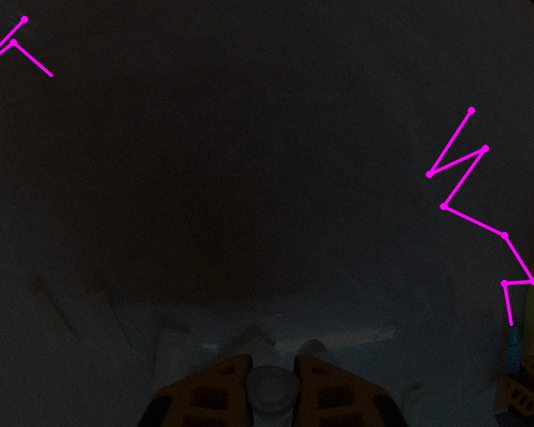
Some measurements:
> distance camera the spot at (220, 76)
The photo places the spot at (220, 76) at a depth of 10 centimetres.
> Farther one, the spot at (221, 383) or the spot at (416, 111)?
Between the spot at (221, 383) and the spot at (416, 111), the more distant from the lens is the spot at (416, 111).
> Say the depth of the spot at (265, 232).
The photo places the spot at (265, 232) at a depth of 11 centimetres.
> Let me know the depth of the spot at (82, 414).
Along the camera's viewing axis, the spot at (82, 414) is 12 centimetres out.
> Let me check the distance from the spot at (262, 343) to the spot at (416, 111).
In the real scene, the spot at (262, 343) and the spot at (416, 111) are separated by 13 centimetres, point to point.
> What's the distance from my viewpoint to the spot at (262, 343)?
The spot at (262, 343) has a depth from the camera of 12 centimetres.
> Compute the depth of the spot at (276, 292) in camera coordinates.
Along the camera's viewing axis, the spot at (276, 292) is 12 centimetres out.
